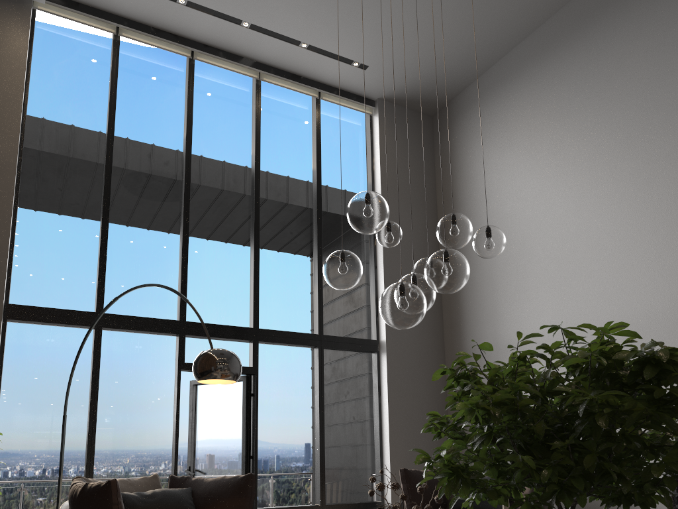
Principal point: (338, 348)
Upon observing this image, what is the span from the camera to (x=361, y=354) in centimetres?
758

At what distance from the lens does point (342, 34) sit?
22.6 ft

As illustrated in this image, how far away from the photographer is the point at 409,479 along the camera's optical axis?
5.86 metres

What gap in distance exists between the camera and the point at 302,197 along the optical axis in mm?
7558

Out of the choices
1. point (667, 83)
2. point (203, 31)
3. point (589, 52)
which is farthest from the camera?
point (203, 31)

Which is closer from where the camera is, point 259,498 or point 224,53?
point 259,498

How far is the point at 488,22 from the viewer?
675 cm

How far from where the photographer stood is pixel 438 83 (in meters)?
7.83

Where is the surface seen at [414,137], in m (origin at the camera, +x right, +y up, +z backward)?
(1.08, 3.04, -8.34)

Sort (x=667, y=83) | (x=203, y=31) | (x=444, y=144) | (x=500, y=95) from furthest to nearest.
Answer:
(x=444, y=144) → (x=500, y=95) → (x=203, y=31) → (x=667, y=83)

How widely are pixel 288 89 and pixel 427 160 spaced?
221 centimetres

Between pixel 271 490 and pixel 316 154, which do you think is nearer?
pixel 271 490

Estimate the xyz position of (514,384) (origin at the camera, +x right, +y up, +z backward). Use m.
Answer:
(0.16, -0.03, -0.53)

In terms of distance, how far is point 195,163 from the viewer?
691cm

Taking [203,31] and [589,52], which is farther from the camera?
[203,31]

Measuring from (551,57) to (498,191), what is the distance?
1559 millimetres

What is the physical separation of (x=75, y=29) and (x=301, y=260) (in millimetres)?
3593

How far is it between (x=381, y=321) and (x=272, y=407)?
187 centimetres

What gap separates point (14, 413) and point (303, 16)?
528cm

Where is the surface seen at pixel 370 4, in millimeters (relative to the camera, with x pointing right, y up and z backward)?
(351, 3833, -6464)

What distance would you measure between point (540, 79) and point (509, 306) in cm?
265

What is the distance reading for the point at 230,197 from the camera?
7053mm

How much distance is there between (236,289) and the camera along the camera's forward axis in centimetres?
688
